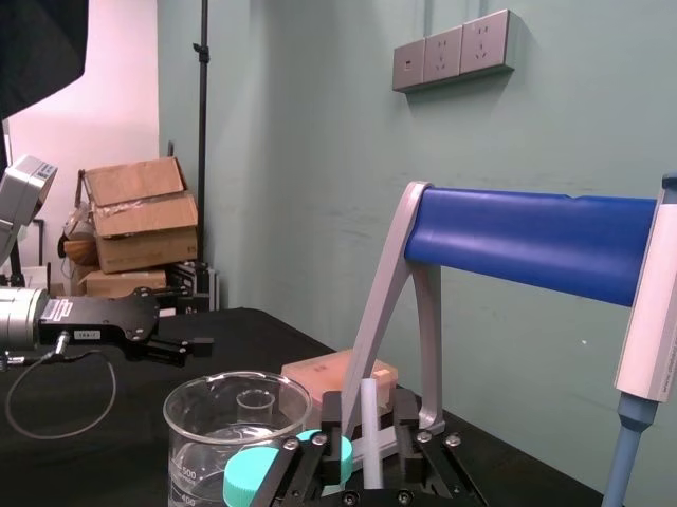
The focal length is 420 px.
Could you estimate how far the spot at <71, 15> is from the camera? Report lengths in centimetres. about 108.8 centimetres
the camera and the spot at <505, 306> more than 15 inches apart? yep
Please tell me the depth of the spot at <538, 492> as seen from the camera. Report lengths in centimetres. about 38.0 centimetres
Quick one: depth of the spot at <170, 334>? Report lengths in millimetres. about 704 millimetres
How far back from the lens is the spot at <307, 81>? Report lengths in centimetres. about 118.9 centimetres
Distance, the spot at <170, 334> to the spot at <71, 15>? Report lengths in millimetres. about 960 millimetres
